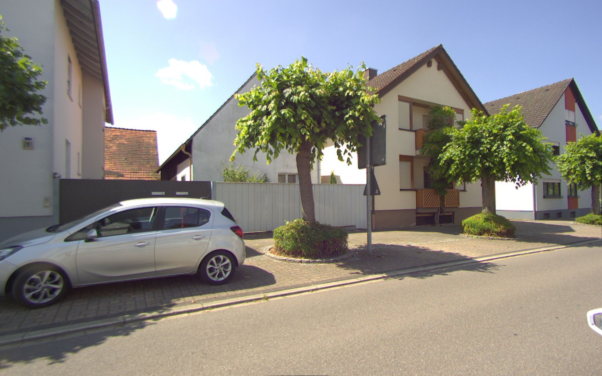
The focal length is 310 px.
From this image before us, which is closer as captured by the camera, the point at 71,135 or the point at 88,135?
the point at 71,135

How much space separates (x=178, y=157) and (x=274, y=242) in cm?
955

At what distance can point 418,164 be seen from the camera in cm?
1718

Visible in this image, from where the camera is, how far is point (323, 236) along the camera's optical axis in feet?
25.5

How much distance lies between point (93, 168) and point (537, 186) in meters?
27.1

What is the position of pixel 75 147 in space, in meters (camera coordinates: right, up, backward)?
(-9.69, 1.76, -13.14)

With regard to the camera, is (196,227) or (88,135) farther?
(88,135)

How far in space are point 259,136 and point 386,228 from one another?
7.87m

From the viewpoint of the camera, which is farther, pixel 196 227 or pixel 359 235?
pixel 359 235

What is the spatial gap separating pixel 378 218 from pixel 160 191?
9.10m

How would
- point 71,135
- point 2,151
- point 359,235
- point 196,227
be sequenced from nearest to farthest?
point 196,227 < point 2,151 < point 359,235 < point 71,135

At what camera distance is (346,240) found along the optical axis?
985 cm

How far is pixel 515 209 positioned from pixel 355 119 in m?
20.3

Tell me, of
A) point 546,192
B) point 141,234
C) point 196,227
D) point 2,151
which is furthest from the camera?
point 546,192

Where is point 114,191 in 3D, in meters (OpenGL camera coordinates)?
(-5.51, -0.04, -9.02)

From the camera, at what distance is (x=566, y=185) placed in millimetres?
24424

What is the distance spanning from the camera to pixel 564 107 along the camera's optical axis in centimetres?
2443

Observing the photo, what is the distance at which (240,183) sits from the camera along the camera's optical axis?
1087 centimetres

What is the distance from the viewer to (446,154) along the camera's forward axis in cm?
1314

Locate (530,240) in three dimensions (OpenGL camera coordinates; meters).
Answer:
(7.92, -1.69, -10.77)

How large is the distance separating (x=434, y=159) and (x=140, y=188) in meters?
12.8

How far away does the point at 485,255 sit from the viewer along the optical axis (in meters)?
8.26

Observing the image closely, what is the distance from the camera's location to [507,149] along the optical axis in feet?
36.6
